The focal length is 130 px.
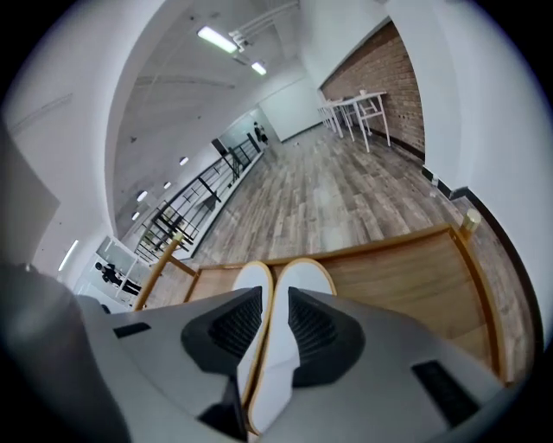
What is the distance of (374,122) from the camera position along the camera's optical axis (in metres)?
1.608

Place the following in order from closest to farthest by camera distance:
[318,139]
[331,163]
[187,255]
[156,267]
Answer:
1. [156,267]
2. [331,163]
3. [187,255]
4. [318,139]

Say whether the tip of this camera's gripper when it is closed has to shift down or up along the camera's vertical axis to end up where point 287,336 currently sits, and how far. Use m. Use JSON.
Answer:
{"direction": "down", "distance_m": 0.112}

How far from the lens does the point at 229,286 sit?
293 millimetres

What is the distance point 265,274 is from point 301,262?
78 millimetres

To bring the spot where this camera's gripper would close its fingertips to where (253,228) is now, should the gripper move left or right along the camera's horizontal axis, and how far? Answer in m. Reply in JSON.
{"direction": "left", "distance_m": 0.285}

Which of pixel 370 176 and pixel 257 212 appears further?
pixel 257 212

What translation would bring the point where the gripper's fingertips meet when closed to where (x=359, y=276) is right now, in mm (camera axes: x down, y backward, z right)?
(23, -61, 133)

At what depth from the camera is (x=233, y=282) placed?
0.297 metres

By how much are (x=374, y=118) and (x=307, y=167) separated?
1.531 meters

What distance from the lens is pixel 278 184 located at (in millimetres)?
2306

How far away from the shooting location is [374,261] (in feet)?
0.548

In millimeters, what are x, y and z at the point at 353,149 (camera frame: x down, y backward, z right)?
(-1252, -1793, 1298)

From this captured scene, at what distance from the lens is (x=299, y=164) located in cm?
247.4

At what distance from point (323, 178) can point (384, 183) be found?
0.797m

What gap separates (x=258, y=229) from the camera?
1659 mm

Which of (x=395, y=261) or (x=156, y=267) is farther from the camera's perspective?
(x=156, y=267)

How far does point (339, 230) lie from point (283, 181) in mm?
1581

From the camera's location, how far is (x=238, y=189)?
3678 mm

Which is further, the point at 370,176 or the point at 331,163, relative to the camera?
the point at 331,163

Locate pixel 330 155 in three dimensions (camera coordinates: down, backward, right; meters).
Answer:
(-1.243, -2.069, 0.985)

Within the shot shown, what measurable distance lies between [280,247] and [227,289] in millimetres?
984

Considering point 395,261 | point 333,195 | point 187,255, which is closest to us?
point 395,261

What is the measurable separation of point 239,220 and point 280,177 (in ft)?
3.781

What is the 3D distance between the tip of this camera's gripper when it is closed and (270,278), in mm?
144

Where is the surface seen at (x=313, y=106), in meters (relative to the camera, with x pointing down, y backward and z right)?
(-4.551, -3.917, 1.462)

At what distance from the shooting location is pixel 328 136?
9.557 feet
